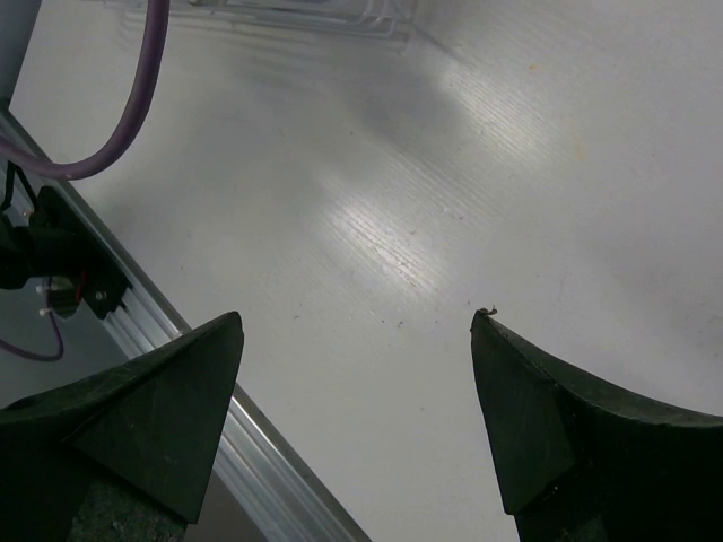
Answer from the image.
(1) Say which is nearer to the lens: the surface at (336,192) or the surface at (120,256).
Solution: The surface at (336,192) is nearer the lens.
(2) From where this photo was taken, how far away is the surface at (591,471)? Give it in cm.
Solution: Roughly 6.7 cm from the viewpoint.
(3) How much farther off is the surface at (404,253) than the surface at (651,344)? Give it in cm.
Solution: My estimate is 7.6 cm.
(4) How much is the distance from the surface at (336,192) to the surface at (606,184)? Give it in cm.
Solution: My estimate is 21.7 cm.
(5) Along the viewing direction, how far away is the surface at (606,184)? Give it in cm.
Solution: 30.6 cm from the camera.
